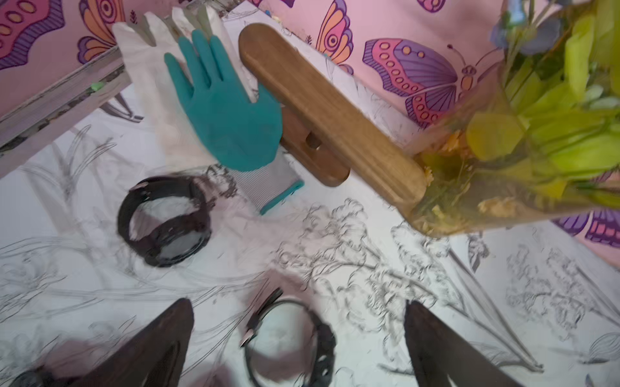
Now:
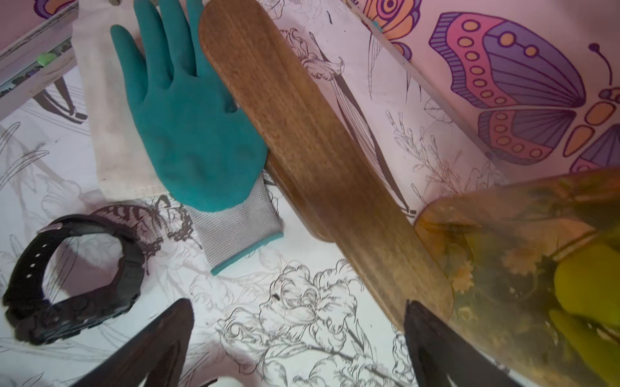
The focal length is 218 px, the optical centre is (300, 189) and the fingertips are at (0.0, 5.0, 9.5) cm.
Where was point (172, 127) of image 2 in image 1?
[214, 114]
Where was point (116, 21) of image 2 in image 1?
[164, 52]
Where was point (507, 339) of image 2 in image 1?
[460, 198]
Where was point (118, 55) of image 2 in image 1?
[169, 71]
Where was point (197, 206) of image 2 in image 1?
[240, 167]
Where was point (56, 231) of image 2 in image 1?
[142, 190]
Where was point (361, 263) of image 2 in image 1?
[367, 163]
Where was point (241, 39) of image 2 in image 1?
[266, 46]
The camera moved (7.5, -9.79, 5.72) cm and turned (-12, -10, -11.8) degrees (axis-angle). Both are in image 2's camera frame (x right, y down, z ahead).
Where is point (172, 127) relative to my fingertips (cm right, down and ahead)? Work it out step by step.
Match in image 1: (214, 114)
Lens distortion: small
Corrected for the turn = (214, 114) rotated by (12, 10, 11.8) degrees = (271, 50)
Shift in x = 271 - 172 = 99 px
Pixels from centre = 271 - 300 = -29 px
Depth = (focal length * move right - pixels from centre * move ahead) / shift = (218 * 7.5 - (-29) * 5.72) / 99 = (1635 - (-165.88)) / 99 = 1800.88 / 99 = 18.2 cm
Right of the camera ~ -10.5 cm
Down from the camera ~ -4.9 cm
Offset = (right, down, depth) - fingertips = (-10.5, -4.9, 18.2) - (0.0, 5.0, 9.5) = (-10.5, -9.9, 8.7) cm
If I closed now, would that point be between the fingertips? no
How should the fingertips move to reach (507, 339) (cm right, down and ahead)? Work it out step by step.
Match in image 1: (460, 198)
Lens distortion: small
Corrected for the turn = (460, 198) rotated by (12, 10, 11.8) degrees = (526, 192)
Shift in y = 192 - 339 = -147 px
Pixels from centre = 192 - 189 = 3 px
Depth = (focal length * move down - pixels from centre * move ahead) / shift = (218 * (-9.79) - 3 * 5.72) / (-147) = (-2134.22 - 17.16) / (-147) = -2151.38 / (-147) = 14.6 cm
Right of the camera ~ 14.0 cm
Down from the camera ~ 9.4 cm
Offset = (right, down, depth) - fingertips = (14.0, 9.4, 14.6) - (0.0, 5.0, 9.5) = (14.0, 4.4, 5.1) cm
If I closed now, would that point be between the fingertips? no
